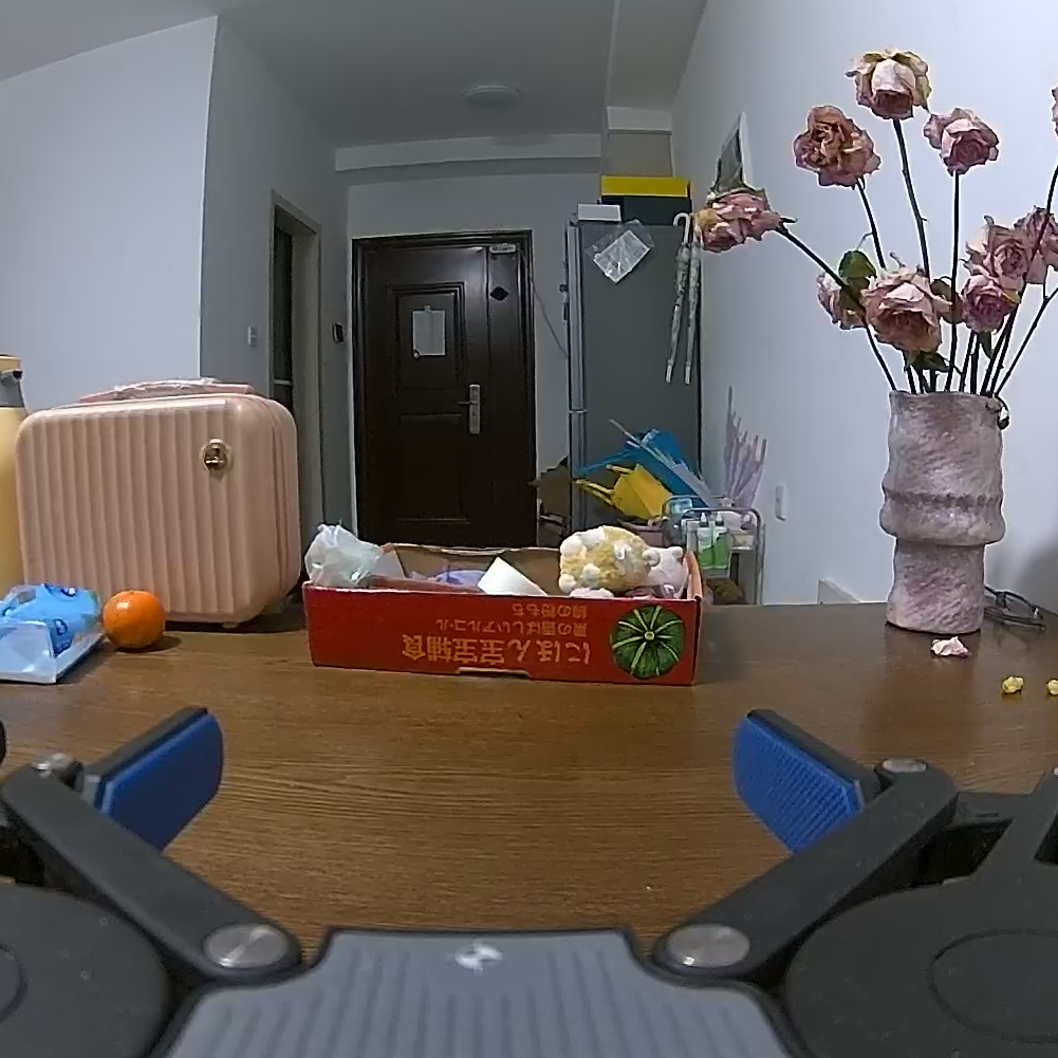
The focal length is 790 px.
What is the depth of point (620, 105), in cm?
360.9
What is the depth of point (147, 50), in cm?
272.1
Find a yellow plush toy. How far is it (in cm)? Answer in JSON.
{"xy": [605, 557], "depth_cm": 63.3}
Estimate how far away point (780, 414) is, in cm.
204.1
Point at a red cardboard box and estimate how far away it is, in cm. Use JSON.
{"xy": [358, 628], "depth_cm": 65.2}
